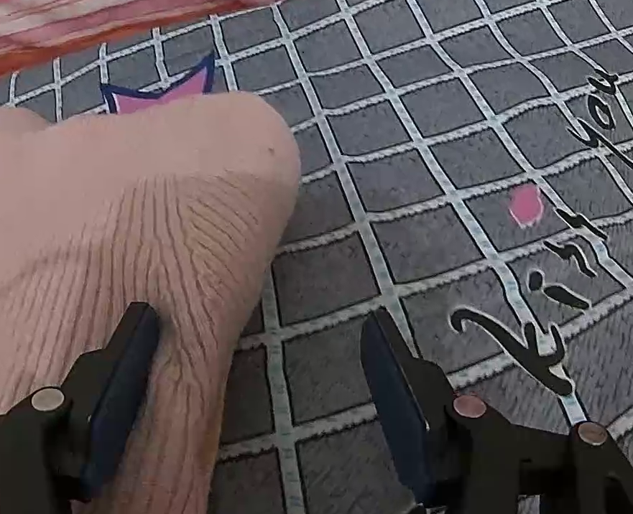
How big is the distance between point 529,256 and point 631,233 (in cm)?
5.1

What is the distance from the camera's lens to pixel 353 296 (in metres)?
0.153

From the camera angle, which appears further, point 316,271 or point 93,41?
point 93,41

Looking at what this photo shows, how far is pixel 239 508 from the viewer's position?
4.25 inches

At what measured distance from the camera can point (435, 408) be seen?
0.082 m

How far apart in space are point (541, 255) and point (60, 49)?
0.375 meters

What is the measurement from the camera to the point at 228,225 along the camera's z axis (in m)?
0.135

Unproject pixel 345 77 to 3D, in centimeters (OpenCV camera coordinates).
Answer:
(1.9, -10.3, 24.1)

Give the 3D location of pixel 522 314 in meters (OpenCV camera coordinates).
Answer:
(0.069, 0.020, 0.137)

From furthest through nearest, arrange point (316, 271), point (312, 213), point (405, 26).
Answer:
point (405, 26), point (312, 213), point (316, 271)

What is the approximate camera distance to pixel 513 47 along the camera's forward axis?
228mm

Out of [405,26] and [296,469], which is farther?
[405,26]

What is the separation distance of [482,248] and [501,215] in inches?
0.82

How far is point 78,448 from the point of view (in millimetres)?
66

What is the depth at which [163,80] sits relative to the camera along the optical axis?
262mm

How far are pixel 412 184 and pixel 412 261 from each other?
0.148ft

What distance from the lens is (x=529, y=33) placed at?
0.747 feet

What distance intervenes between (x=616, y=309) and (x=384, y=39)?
0.205 metres

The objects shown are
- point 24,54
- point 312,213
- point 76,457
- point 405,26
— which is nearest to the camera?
point 76,457

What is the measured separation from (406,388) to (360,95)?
0.182m

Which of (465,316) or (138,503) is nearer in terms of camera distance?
(138,503)

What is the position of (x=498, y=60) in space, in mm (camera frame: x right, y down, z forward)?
(108, -109, 223)

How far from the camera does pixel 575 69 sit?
0.683ft
